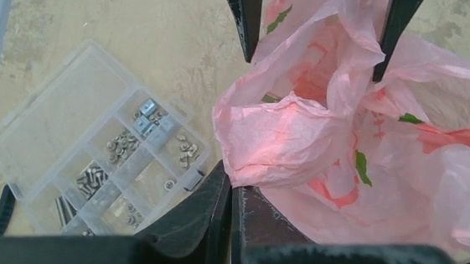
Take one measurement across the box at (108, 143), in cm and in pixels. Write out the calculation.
Physical size ≈ 21.3 cm
Endpoints: (30, 219), (157, 97)
Apparent size = √((157 - 30)² + (219 - 97)²) = 176 px
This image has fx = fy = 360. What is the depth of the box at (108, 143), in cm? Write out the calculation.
Depth = focal length × physical size / apparent size = 360 × 21.3 / 176 = 43.6 cm
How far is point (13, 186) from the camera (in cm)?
45.5
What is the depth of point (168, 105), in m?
0.427
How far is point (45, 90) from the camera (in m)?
0.512
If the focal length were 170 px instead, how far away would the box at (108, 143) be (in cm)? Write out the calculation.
Depth = focal length × physical size / apparent size = 170 × 21.3 / 176 = 20.6 cm
